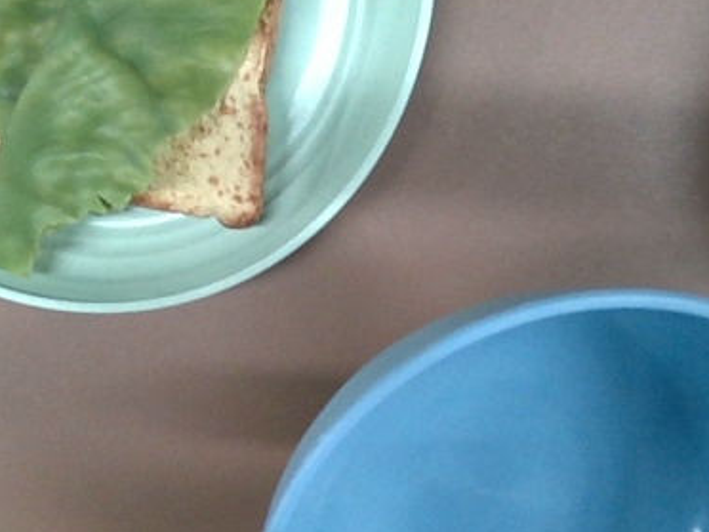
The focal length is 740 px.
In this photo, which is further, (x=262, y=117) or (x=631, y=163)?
(x=631, y=163)

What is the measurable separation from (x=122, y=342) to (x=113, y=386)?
0.69 inches

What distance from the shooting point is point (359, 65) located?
0.23 metres

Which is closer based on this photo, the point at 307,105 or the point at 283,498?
the point at 283,498

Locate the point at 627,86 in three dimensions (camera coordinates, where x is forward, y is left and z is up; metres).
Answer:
(0.255, -0.090, 0.058)

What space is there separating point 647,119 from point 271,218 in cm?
13.0

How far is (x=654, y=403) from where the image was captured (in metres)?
0.17

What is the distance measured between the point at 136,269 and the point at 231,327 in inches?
1.62

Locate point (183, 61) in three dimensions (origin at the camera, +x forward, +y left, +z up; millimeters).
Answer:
(212, 48, 57)

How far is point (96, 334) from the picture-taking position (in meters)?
0.26

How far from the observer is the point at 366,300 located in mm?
264

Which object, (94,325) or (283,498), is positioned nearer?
(283,498)

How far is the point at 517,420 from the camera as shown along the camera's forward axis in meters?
0.18

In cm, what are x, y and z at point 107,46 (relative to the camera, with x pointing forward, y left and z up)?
(20.3, 6.7, 5.9)

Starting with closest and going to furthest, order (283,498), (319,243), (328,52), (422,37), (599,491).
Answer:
(283,498) < (599,491) < (422,37) < (328,52) < (319,243)

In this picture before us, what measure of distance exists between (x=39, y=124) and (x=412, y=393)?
0.12 metres

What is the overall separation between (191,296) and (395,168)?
81 mm

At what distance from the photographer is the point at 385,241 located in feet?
0.85

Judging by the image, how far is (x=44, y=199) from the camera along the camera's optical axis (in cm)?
21.1

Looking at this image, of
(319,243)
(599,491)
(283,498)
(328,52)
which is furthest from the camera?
(319,243)

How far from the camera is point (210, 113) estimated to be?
22.1cm

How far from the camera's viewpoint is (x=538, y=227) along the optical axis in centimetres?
26.4

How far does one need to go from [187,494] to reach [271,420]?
4.5cm
